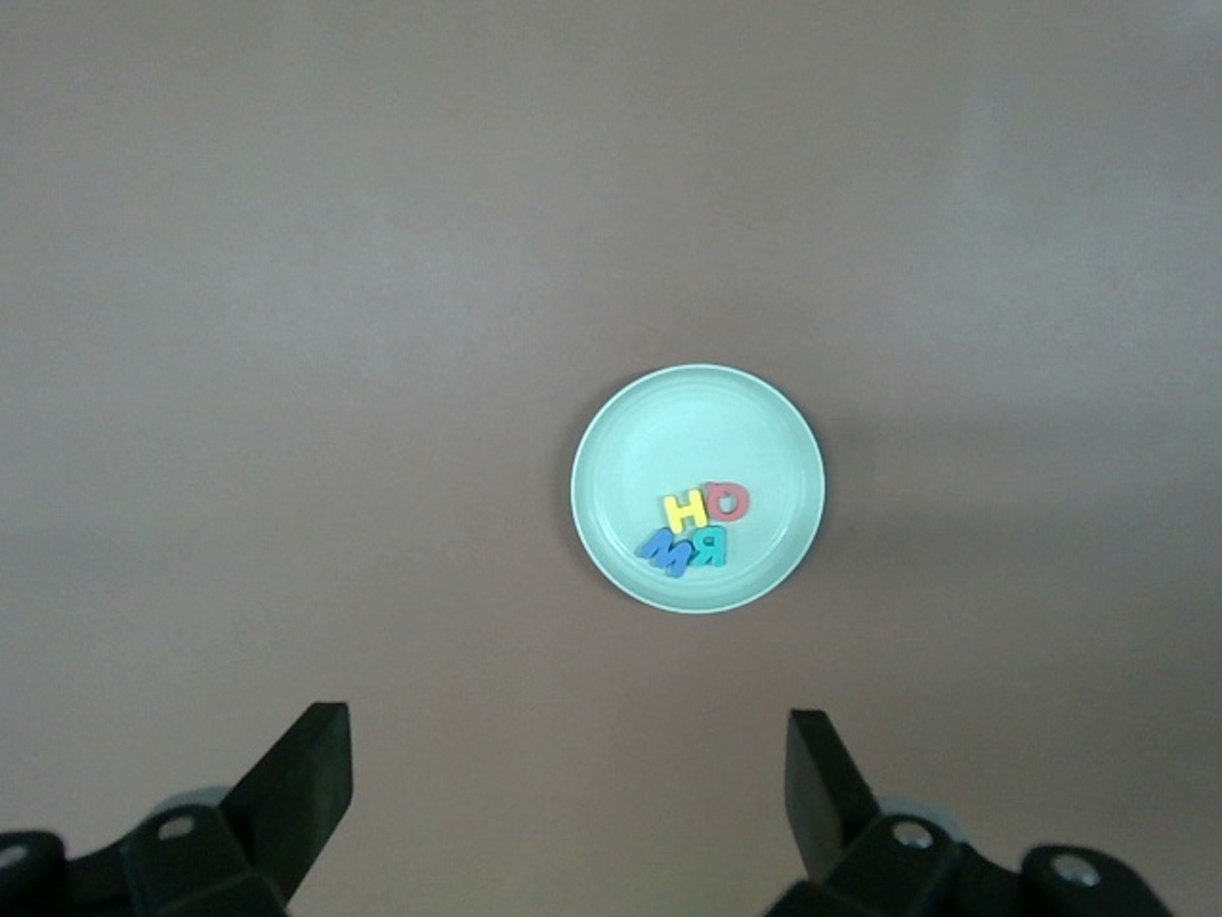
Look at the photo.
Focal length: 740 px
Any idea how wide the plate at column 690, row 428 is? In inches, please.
7.8 in.
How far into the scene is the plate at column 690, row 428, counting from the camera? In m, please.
0.599 m.
